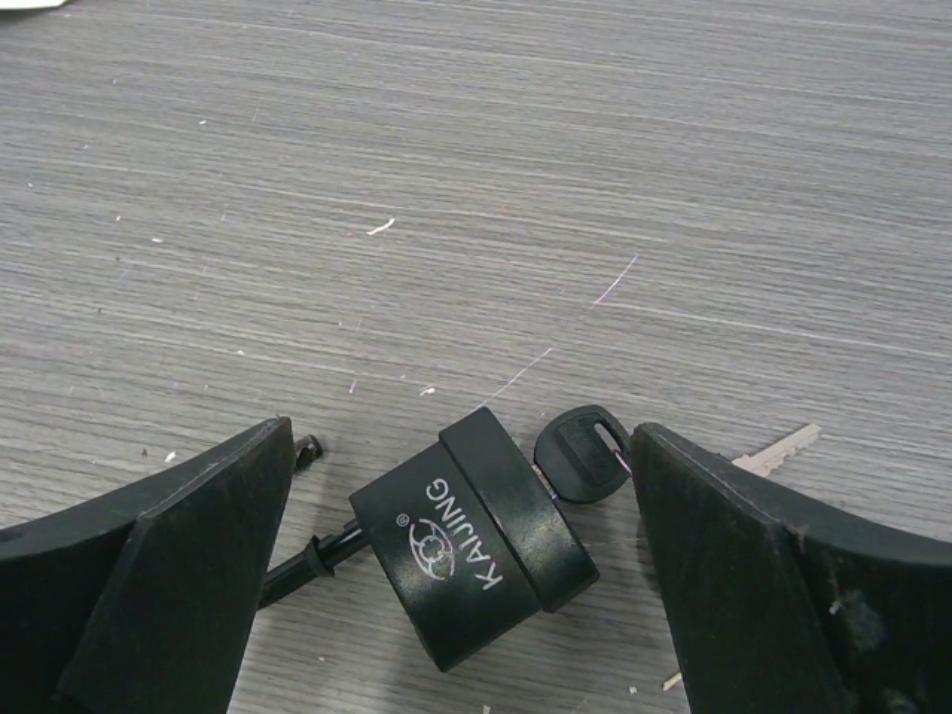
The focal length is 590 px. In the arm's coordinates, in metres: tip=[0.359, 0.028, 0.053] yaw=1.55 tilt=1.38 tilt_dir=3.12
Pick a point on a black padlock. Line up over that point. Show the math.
Black padlock: at (473, 543)
Spot straight below the gripper: (460, 453)
Offset right in the image ≈ 0.004 m
Offset up in the image ≈ -0.025 m
Image right, in the arm's axes = (cos(yaw), sin(yaw)) = (cos(1.55), sin(1.55)) = (0.021, 1.000)
Image up, in the arm's axes = (-sin(yaw), cos(yaw)) = (-1.000, 0.021)
Move = offset right * image right + offset up * image up = 0.004 * (0.021, 1.000) + (-0.025) * (-1.000, 0.021) = (0.025, 0.003) m
Goal = tip + move = (0.359, 0.028) + (0.025, 0.003) = (0.384, 0.031) m
Distance to move = sqrt(0.025^2 + 0.003^2) = 0.025 m
Already lined up (within 0.02 m)? 0.025 >= 0.02, so no
